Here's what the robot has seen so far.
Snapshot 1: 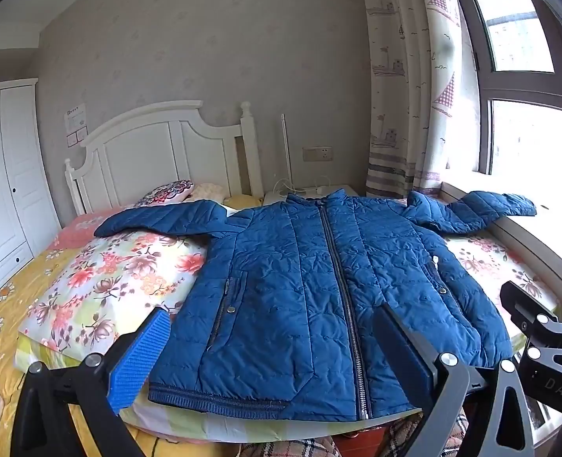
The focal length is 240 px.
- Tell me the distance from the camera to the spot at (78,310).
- 350mm
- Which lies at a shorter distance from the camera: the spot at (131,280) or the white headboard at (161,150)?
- the spot at (131,280)
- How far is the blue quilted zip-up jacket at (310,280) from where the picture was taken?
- 409mm
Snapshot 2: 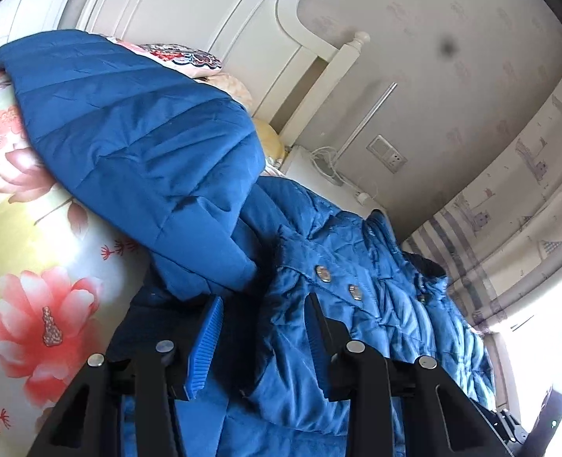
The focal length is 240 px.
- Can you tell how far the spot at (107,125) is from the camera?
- 112mm
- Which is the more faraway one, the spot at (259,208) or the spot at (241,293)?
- the spot at (259,208)
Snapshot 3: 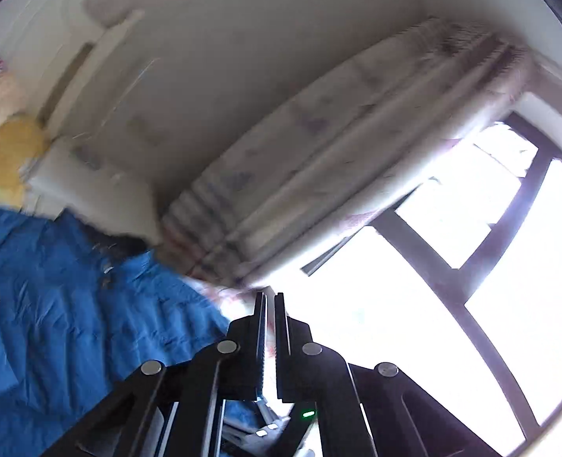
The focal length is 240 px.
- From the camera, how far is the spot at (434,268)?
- 906mm
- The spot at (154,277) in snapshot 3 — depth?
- 360mm
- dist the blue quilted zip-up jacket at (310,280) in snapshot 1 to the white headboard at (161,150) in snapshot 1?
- 1409mm
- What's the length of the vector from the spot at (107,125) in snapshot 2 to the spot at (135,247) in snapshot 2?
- 84mm
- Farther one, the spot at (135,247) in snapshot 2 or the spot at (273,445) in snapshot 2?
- the spot at (135,247) in snapshot 2
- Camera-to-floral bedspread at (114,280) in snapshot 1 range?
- 425mm
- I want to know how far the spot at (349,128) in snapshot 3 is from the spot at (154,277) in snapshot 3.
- 805mm
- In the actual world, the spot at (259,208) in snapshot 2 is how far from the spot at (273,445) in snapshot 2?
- 190mm
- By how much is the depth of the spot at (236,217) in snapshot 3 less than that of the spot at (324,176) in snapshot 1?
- 558mm
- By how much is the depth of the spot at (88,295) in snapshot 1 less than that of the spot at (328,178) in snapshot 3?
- 406mm
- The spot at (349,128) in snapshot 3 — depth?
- 833mm
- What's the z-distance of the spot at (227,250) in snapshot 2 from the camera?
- 131mm
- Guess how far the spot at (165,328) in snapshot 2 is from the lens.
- 104mm
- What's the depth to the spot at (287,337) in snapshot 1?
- 298mm
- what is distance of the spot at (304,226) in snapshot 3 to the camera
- 710mm
